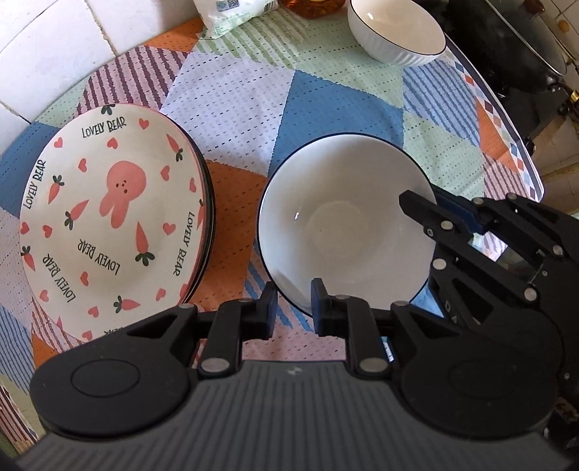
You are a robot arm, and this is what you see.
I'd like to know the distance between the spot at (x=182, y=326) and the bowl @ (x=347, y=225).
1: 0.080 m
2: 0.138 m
2: 0.138 m
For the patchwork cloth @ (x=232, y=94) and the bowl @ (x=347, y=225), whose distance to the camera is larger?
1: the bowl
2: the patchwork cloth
2: the patchwork cloth
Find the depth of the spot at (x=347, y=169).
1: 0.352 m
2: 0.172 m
2: 0.172 m
